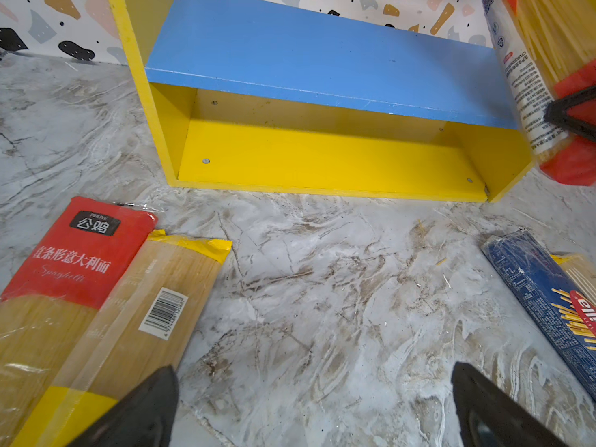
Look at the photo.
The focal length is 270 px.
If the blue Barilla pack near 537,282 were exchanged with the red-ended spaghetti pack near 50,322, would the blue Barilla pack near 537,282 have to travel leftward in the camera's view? yes
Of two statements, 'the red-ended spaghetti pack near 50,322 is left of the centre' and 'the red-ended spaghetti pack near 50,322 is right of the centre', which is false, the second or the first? the second
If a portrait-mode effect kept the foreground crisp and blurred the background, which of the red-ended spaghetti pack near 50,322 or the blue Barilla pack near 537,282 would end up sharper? the red-ended spaghetti pack
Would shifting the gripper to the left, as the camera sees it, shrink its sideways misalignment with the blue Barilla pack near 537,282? no
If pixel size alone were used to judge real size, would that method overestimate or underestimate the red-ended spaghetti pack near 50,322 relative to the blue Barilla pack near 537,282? overestimate
